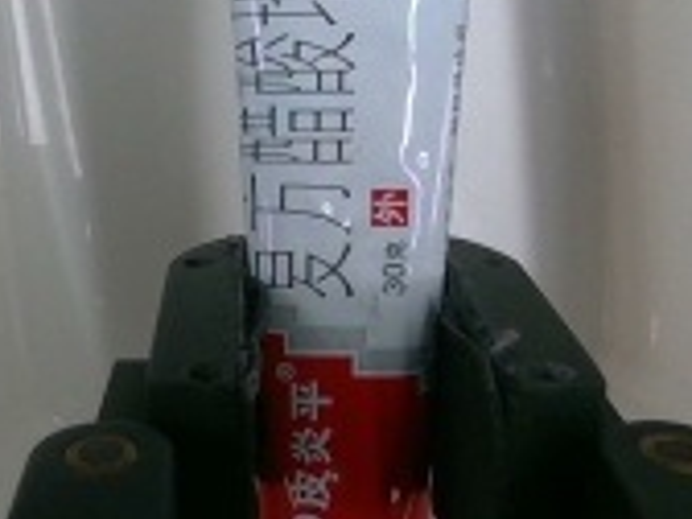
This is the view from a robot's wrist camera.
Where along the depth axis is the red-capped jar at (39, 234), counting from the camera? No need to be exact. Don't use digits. not found
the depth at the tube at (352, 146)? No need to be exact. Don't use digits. three inches
